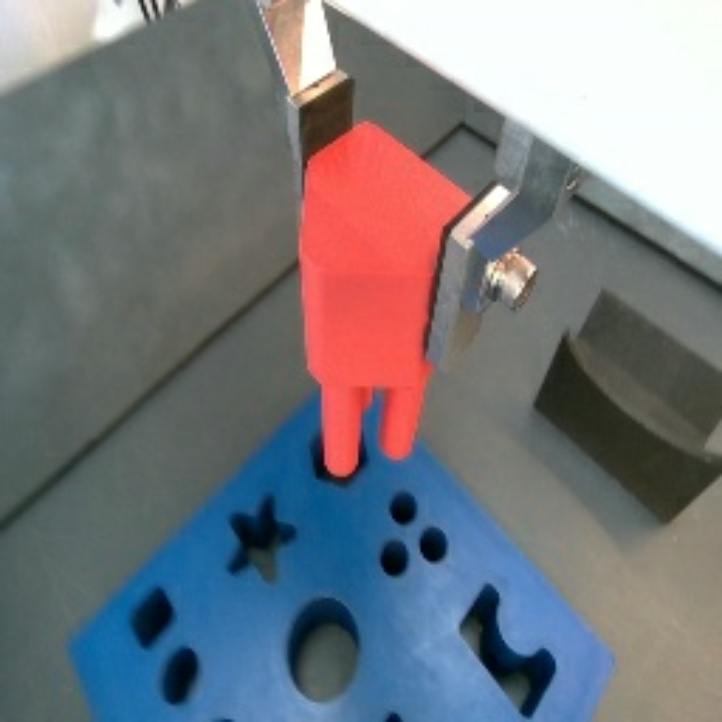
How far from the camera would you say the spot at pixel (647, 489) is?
33.8cm.
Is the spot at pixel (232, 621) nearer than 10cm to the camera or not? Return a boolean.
False
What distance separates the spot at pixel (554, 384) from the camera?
36.2cm.
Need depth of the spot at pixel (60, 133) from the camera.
35.5cm.
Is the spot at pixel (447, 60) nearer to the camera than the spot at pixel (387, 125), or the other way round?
The spot at pixel (447, 60).
